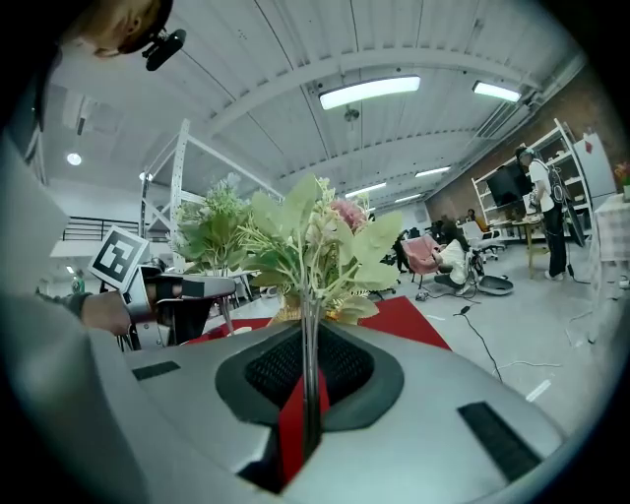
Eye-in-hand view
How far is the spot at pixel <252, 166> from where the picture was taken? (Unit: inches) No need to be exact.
approx. 95 inches
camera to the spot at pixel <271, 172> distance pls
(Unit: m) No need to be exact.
approx. 2.78 meters
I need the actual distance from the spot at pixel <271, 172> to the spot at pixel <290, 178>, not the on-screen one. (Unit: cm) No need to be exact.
approx. 51 centimeters
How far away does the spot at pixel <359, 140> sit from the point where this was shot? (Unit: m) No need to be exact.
approx. 2.37 meters
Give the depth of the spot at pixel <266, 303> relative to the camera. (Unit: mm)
approx. 1506 millimeters
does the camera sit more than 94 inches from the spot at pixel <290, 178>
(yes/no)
yes
